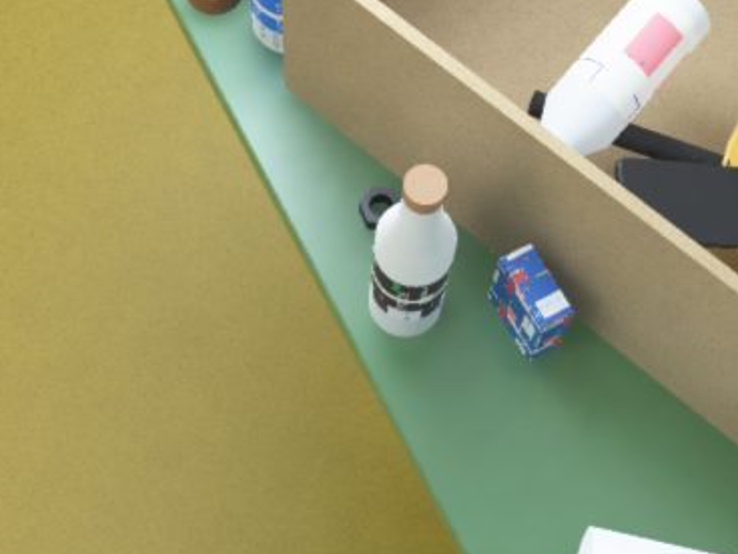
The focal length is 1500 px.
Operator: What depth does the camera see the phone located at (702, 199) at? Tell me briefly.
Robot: It's about 1200 mm away.
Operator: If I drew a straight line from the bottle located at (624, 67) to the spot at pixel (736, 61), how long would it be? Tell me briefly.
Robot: 205 mm or so.
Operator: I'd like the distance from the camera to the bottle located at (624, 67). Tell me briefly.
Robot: Looks like 1167 mm.
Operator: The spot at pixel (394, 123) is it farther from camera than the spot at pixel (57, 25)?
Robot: No.
